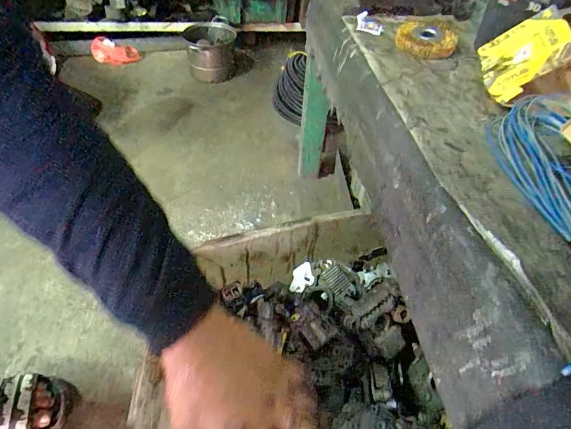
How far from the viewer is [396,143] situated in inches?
18.35

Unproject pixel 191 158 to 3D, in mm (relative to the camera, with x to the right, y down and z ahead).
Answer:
(-347, -206, 1313)

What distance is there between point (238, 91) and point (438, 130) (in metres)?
1.220

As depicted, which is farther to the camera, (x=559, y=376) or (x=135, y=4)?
(x=135, y=4)

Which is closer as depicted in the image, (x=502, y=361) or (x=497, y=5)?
(x=502, y=361)

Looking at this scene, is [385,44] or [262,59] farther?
[262,59]

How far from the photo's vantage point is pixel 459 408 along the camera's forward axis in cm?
31.6

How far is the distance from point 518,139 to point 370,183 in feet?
0.626

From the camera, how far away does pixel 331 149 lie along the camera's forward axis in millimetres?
1092

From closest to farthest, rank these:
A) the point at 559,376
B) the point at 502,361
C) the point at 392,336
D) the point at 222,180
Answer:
the point at 559,376 → the point at 502,361 → the point at 392,336 → the point at 222,180

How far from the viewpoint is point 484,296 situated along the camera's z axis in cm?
31.5

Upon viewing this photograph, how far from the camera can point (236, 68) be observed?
1.547 m

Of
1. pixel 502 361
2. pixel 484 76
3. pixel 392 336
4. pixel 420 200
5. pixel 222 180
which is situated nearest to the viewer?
pixel 502 361

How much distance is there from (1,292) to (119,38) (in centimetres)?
124.9

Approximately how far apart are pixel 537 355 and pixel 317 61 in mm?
719

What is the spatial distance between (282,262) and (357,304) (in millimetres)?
134

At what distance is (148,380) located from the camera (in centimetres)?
35.3

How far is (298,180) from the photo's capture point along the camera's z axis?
1.220 m

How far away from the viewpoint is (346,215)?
20.44 inches

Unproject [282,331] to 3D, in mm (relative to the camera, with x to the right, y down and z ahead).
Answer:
(-4, 142, 432)

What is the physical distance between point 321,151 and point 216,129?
0.458 metres

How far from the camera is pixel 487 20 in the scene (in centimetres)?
59.4

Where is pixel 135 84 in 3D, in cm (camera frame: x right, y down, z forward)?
(-64.3, -55.4, 152.2)
